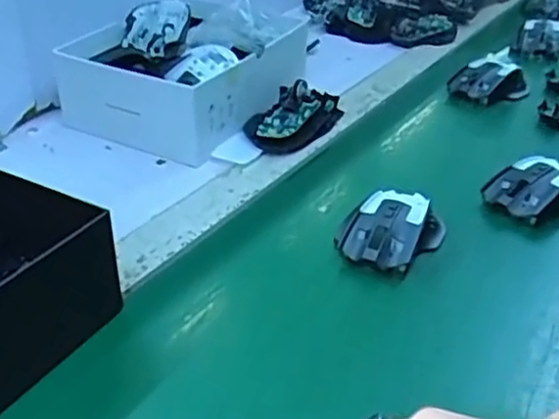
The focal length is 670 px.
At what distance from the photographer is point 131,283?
20.79 inches

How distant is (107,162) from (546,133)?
483 mm

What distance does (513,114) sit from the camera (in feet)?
2.63

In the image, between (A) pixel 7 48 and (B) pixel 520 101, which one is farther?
(B) pixel 520 101

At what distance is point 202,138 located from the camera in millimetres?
680

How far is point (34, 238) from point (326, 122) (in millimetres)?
363

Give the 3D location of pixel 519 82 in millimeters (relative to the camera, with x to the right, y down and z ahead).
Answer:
(301, -159, 846)

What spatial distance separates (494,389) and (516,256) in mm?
156

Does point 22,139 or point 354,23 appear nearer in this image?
point 22,139

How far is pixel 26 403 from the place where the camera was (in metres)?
0.44

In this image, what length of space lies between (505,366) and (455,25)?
700mm

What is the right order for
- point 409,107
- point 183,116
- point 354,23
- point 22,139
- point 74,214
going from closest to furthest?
point 74,214 < point 183,116 < point 22,139 < point 409,107 < point 354,23

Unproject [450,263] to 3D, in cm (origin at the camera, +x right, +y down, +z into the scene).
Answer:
(13.9, 4.4, 55.1)

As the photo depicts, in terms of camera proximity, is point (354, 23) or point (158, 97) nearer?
point (158, 97)

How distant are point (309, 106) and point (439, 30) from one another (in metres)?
0.36

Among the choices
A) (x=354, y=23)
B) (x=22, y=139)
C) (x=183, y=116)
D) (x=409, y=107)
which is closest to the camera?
(x=183, y=116)

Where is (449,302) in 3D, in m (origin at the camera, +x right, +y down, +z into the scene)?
(0.129, 0.070, 0.512)

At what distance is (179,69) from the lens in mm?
688

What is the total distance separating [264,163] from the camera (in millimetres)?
690

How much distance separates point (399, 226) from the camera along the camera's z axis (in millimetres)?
545

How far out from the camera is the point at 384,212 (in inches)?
21.88

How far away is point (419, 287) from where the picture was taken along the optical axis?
1.718ft

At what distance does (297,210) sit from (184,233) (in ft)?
0.41
